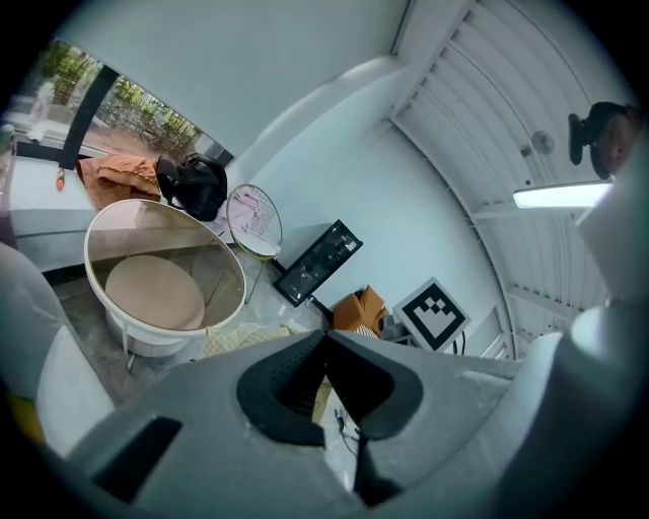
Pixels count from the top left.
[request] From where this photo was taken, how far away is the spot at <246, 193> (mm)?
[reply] 907 millimeters.
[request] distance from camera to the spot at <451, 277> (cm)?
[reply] 219 centimeters.
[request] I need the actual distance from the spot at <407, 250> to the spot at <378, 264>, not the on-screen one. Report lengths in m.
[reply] 0.48 meters.
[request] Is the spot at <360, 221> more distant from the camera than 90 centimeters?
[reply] Yes.
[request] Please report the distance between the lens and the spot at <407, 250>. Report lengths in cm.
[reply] 211 centimeters.
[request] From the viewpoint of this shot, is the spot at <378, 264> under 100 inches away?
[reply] Yes.
